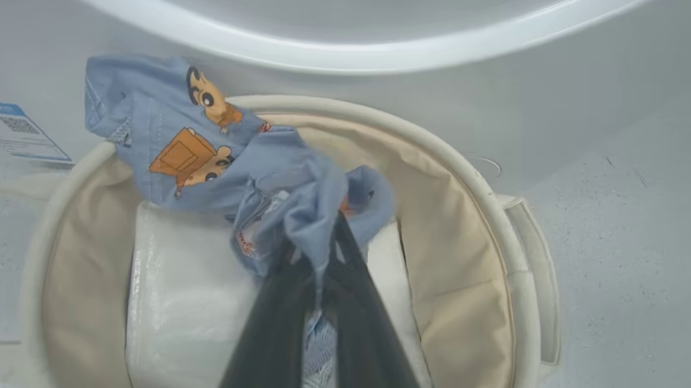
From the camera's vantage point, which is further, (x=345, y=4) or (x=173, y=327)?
(x=173, y=327)

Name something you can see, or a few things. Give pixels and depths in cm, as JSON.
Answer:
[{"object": "blue label", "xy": [7, 126], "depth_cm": 30.7}, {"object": "white folded sheet", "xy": [183, 304], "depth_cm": 28.8}]

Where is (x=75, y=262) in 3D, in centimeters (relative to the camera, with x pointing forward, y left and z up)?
(22.0, 17.0, -4.4)

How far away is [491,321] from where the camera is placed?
250 millimetres

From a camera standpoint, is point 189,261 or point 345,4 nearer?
point 345,4

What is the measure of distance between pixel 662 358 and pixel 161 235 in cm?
62.0

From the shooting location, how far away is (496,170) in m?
0.388

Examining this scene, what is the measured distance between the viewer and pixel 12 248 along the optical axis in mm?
360

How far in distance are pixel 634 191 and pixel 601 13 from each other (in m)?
0.499

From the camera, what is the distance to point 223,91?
257 millimetres

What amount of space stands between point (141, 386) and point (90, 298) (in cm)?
7.7

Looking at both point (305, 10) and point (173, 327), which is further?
point (173, 327)

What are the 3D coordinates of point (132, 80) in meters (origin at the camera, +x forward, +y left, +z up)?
(0.201, 0.124, 0.066)

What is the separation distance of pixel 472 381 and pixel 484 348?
2.3cm

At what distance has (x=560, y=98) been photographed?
27.2 cm

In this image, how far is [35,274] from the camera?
189mm

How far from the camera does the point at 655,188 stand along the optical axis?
601 millimetres

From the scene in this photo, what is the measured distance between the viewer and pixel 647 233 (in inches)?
21.91
